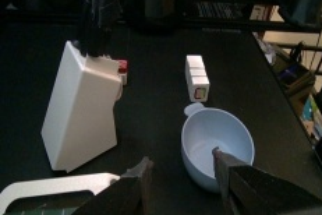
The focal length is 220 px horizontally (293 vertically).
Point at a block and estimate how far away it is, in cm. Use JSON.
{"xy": [78, 97], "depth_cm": 31.7}
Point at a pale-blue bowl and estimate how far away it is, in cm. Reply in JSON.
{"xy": [211, 125], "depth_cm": 42.3}
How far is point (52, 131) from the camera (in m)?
0.358
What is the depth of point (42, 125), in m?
0.415
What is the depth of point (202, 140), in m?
0.424
